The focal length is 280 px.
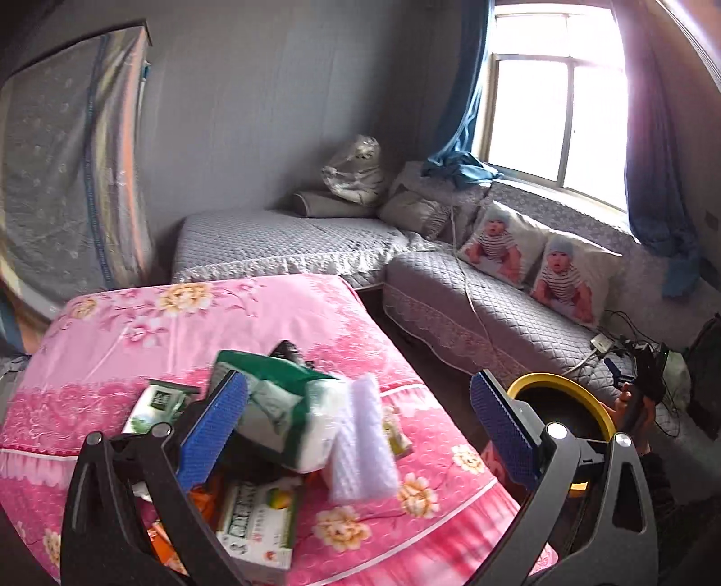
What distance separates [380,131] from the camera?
2038mm

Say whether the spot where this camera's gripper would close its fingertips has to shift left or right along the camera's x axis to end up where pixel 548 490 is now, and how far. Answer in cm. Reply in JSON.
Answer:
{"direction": "right", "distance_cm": 4.7}

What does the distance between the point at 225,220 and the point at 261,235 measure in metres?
0.380

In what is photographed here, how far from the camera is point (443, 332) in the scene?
3.446 feet

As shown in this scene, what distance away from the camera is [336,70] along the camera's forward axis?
5.199ft

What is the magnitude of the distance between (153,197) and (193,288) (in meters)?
1.412

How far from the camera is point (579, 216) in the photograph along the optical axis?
1078 mm

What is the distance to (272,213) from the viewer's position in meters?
1.732

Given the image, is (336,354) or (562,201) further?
(562,201)

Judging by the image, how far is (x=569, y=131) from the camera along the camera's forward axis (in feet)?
4.093

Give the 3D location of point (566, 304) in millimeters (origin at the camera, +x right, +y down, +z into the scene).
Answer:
(893, 48, 958)

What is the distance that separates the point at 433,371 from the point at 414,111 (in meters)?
2.215

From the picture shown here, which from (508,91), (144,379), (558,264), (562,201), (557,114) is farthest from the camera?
(508,91)

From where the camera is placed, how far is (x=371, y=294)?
1.338 meters

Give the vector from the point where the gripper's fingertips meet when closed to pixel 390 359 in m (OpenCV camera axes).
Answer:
(0.048, 0.070, 0.297)

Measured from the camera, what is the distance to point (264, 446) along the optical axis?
20.4 centimetres

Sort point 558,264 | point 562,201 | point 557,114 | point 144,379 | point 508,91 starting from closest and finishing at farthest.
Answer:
1. point 144,379
2. point 558,264
3. point 562,201
4. point 557,114
5. point 508,91

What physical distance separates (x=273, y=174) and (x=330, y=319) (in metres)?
1.654

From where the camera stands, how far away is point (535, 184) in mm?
1559

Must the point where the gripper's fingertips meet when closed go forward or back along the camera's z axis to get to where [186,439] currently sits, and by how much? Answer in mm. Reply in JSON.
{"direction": "back", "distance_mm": 68}

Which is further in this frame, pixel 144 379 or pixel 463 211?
pixel 463 211

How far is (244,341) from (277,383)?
0.207m

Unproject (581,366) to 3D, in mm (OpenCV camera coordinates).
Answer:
(694, 229, 639)

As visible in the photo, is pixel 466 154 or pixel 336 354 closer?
pixel 336 354

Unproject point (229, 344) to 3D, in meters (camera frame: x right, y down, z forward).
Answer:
(-0.207, 0.081, 0.398)

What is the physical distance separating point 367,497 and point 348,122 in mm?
2244

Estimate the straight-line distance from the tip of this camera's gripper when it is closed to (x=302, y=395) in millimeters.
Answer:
114
